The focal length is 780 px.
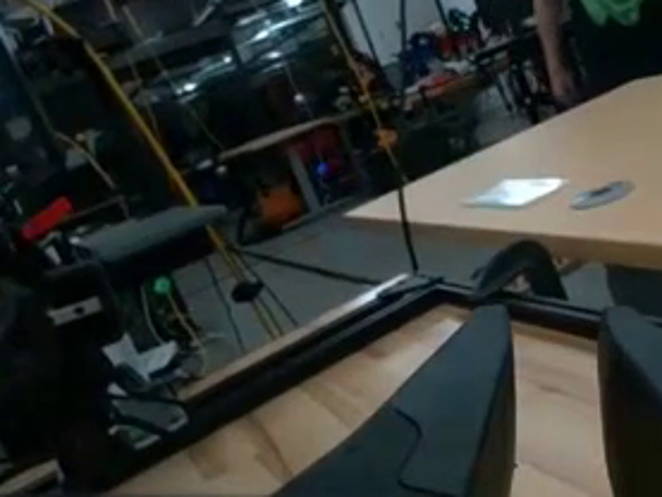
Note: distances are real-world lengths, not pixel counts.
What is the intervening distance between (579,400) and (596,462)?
0.073 metres

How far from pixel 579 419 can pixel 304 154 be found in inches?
147.74

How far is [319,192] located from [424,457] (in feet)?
13.583

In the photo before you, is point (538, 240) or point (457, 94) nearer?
point (538, 240)

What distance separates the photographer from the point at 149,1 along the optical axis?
4.487m

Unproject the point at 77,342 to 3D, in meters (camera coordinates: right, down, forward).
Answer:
(-0.178, 0.067, 0.605)

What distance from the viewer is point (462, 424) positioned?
0.234 ft

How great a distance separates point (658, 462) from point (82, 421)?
672 mm

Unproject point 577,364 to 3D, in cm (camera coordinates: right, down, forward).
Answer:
(17.9, 8.5, 54.8)

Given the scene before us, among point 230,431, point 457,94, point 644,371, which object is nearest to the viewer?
point 644,371

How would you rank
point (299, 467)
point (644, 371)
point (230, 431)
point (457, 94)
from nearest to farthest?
point (644, 371) < point (299, 467) < point (230, 431) < point (457, 94)

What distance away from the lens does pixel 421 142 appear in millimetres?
3704

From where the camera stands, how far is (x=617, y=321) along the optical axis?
9.9cm

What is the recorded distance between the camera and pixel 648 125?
3.263 feet

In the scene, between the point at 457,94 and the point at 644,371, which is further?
the point at 457,94

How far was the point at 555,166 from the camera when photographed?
98.4 cm

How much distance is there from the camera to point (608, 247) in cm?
65.1

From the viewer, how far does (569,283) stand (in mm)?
708

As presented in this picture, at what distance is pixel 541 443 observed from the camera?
0.474 meters

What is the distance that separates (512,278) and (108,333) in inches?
13.41

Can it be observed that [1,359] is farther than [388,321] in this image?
No

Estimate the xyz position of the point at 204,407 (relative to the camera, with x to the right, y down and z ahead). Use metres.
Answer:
(-0.108, 0.141, 0.733)

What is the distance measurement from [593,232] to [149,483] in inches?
17.00
